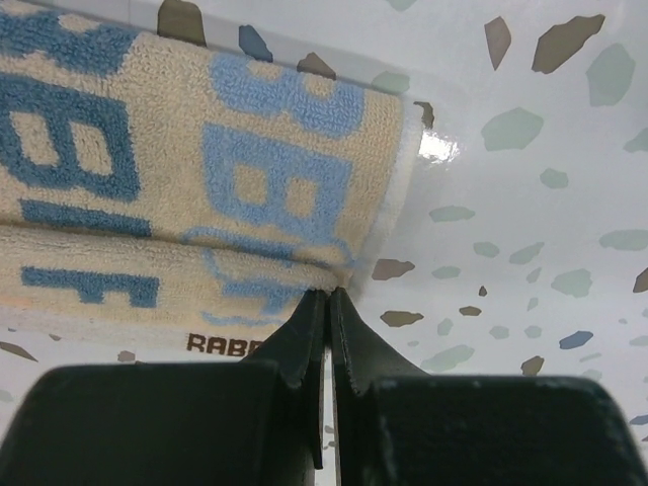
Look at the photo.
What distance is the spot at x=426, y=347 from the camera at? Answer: Its depth is about 19.6 centimeters.
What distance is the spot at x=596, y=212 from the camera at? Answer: Its depth is about 15.0 centimeters.
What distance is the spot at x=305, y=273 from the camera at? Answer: Its depth is about 15.0 centimeters.
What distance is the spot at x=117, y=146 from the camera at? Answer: Its depth is about 11.8 centimeters.
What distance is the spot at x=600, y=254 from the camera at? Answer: Its depth is about 16.2 centimeters.
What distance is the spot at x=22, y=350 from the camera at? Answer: Its depth is about 19.4 centimeters.
